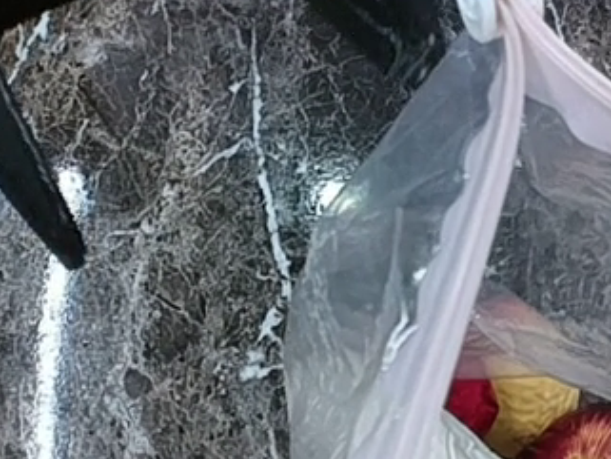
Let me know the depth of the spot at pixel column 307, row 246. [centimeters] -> 38 centimeters
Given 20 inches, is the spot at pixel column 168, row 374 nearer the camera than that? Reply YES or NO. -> YES
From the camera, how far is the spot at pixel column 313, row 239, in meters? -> 0.37 meters
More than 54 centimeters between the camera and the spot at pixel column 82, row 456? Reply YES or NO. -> NO
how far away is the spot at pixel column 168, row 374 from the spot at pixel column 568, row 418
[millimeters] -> 211 millimeters
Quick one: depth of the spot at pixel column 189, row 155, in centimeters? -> 39 centimeters
